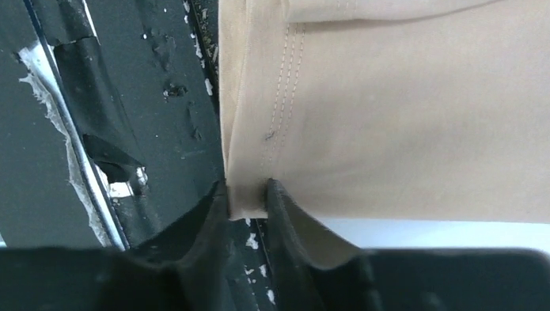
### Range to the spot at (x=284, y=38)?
13.3 cm

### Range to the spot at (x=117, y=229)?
15.4 cm

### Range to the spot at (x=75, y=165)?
14.4 cm

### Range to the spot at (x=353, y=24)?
13.4 cm

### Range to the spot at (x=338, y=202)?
15.5 cm

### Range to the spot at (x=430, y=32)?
13.7 cm

